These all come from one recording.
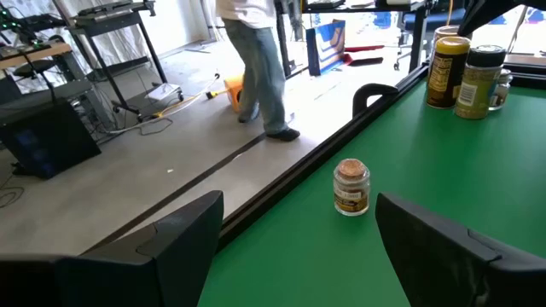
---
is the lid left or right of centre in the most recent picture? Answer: right
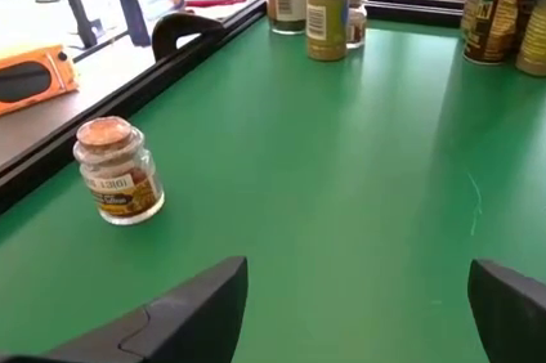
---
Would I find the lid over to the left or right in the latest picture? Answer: left
